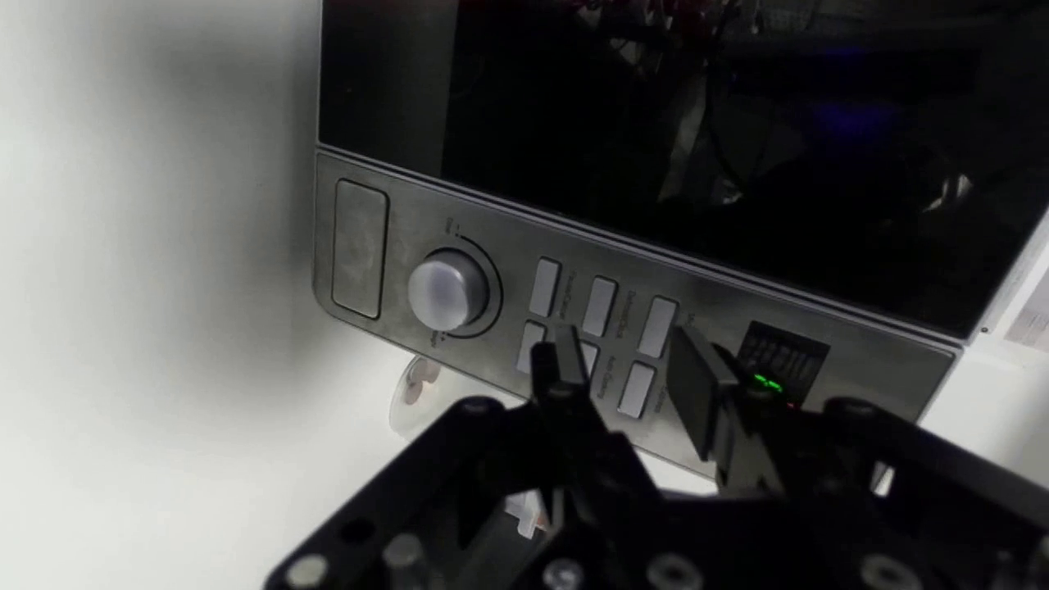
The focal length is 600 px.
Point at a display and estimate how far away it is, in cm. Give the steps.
Pixel: (783, 360)
Edges: (743, 340), (816, 376)
Apparent size = sqrt((816 - 743)^2 + (376 - 340)^2) = 81 px
Actual size: about 2.5 cm
Depth = focal length * actual size / apparent size = 600 * 2.5 / 81 = 18.5 cm
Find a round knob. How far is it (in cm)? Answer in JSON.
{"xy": [448, 289], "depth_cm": 22.9}
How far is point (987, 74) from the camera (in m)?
0.147
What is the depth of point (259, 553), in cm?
33.4
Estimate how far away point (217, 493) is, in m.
0.285
